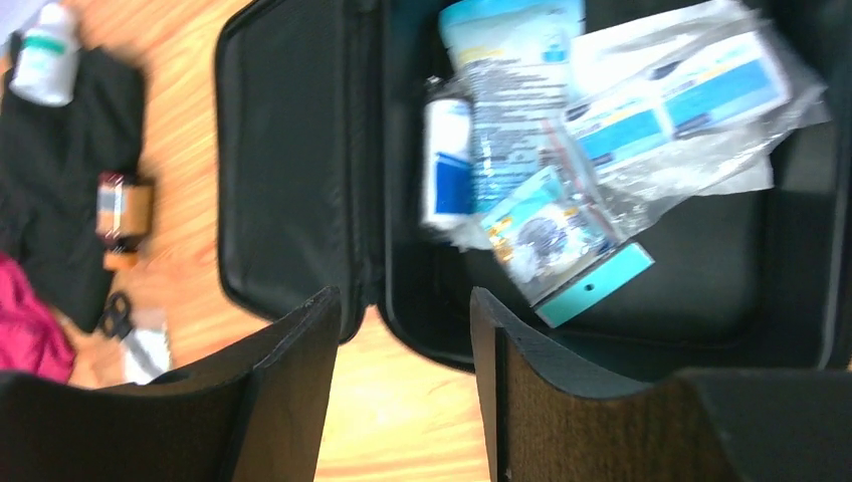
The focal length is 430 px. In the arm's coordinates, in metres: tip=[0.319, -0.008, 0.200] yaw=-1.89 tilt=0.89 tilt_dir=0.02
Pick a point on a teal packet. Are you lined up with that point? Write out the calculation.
Teal packet: at (569, 261)
Where the gripper would land, going straight down: (499, 260)
Error right in the picture ≈ 0.042 m
Error up in the picture ≈ -0.001 m
Picture right, in the arm's axes = (cos(yaw), sin(yaw)) = (cos(-1.89), sin(-1.89)) = (-0.314, -0.949)
Picture up, in the arm's axes = (-sin(yaw), cos(yaw)) = (0.949, -0.314)
Move = error right × picture right + error up × picture up = 0.042 × (-0.314, -0.949) + (-0.001) × (0.949, -0.314) = (-0.014, -0.040) m
Goal = tip + move = (0.319, -0.008) + (-0.014, -0.040) = (0.305, -0.048) m
Distance to move = √((-0.014)² + (-0.040)²) = 0.042 m
Lined up (within 0.02 m)? 0.042 ≥ 0.02, so no
